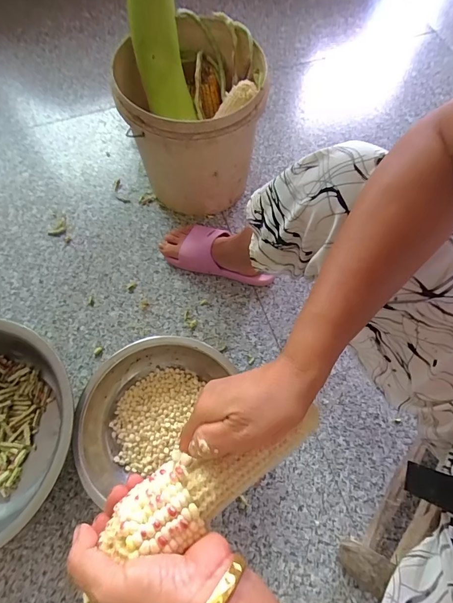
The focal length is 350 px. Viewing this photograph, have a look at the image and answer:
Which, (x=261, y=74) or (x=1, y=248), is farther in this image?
(x=1, y=248)

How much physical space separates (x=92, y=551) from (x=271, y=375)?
0.518 ft

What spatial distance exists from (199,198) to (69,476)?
556 millimetres

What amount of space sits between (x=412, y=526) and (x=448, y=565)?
12.4 cm

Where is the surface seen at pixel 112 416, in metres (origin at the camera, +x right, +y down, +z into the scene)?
(-0.197, 0.199, 0.611)

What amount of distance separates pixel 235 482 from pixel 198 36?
2.356 feet

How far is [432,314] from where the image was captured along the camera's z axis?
0.335m

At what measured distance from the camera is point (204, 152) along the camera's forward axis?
22.87 inches

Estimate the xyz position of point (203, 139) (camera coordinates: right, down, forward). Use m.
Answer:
(-0.037, -0.254, 0.553)

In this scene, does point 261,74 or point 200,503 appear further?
point 261,74

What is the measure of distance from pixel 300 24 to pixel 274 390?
1.140 meters

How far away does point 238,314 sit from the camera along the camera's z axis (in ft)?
2.294

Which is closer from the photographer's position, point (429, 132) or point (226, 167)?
point (429, 132)

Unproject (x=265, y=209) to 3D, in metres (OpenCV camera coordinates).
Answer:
(0.047, -0.112, 0.428)

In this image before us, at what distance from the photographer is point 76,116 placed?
2.898 feet

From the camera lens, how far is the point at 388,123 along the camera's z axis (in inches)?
36.22

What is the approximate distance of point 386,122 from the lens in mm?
918

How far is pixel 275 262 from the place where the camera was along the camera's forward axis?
0.480 meters

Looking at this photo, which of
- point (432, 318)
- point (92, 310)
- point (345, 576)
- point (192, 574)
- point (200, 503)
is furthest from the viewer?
point (92, 310)

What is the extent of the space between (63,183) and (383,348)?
0.755 m

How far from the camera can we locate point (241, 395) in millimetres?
242

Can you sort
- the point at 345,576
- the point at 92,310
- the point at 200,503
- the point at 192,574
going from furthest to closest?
the point at 92,310, the point at 345,576, the point at 200,503, the point at 192,574

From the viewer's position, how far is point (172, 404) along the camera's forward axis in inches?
24.32
